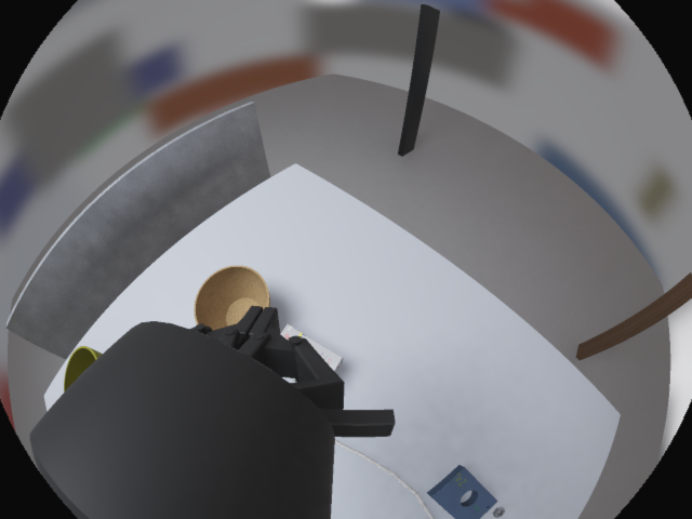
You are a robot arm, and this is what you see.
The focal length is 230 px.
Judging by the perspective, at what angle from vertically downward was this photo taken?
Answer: approx. 33 deg
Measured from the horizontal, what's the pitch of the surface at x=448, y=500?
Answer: approx. 0 deg
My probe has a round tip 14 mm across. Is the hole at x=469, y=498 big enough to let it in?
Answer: yes
